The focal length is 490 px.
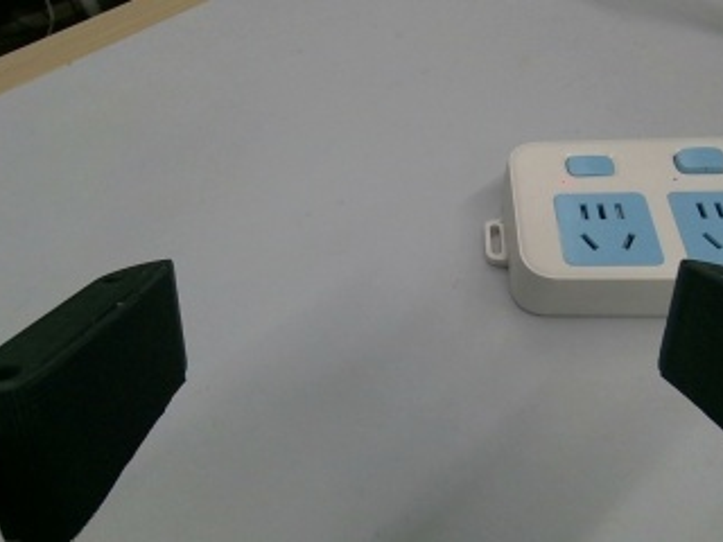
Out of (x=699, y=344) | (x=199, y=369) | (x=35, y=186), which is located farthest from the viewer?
(x=35, y=186)

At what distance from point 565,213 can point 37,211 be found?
260 millimetres

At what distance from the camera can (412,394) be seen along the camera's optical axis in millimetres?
183

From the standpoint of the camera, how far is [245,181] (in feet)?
0.844

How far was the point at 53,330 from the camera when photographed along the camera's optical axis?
69mm

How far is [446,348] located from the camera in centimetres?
19.1

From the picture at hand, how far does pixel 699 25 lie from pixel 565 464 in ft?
0.905

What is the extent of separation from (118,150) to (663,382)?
0.960 feet

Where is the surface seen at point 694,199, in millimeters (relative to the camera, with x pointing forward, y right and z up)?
(178, 126, 27)

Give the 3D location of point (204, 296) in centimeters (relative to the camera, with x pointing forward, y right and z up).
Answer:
(22.0, -6.9, -1.1)

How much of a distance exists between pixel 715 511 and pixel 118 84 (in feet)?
1.224

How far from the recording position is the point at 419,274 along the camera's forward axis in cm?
21.2

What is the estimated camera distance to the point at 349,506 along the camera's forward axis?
16.4 cm

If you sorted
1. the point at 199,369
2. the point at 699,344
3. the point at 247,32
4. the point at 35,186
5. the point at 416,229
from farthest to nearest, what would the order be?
1. the point at 247,32
2. the point at 35,186
3. the point at 416,229
4. the point at 199,369
5. the point at 699,344

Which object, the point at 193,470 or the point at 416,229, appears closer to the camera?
the point at 193,470

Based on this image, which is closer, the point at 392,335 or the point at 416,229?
the point at 392,335

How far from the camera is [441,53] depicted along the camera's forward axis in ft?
0.973

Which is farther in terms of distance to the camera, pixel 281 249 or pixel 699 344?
pixel 281 249

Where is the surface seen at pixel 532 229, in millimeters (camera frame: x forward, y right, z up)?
(182, 65, 16)

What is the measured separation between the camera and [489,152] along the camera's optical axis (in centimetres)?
24.6

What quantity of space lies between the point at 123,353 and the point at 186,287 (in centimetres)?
15.5

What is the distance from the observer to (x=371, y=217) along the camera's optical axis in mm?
233

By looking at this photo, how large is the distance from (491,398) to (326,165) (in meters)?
0.144
